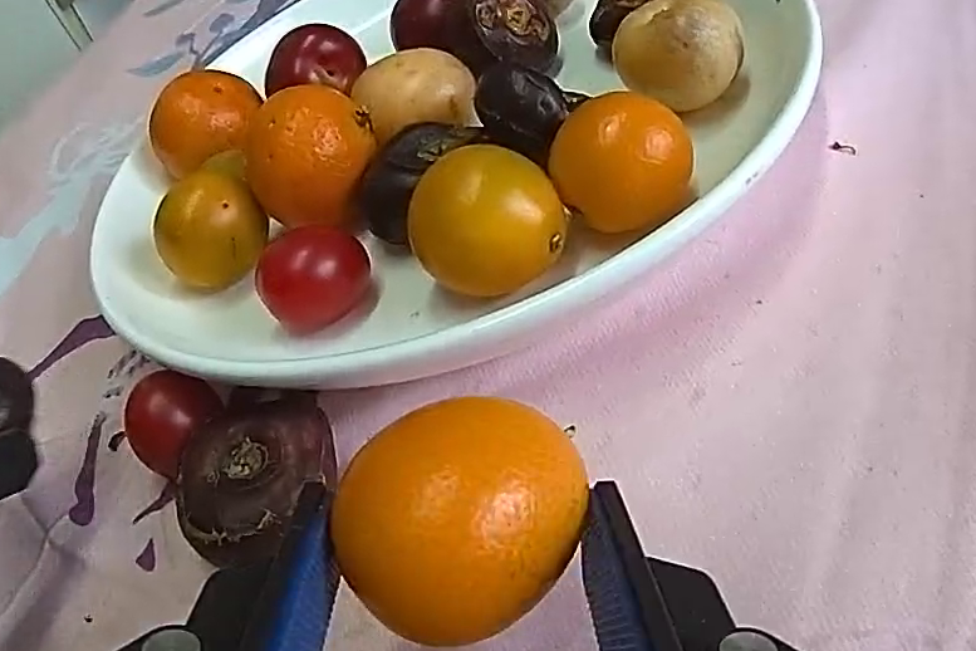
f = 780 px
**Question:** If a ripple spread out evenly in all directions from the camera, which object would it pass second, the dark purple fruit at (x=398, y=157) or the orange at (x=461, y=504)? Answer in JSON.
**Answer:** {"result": "the dark purple fruit"}

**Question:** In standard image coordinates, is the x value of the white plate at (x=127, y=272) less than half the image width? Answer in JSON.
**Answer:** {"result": "yes"}

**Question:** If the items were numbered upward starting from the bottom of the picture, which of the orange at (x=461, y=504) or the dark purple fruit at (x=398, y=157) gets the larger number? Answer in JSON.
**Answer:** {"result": "the dark purple fruit"}

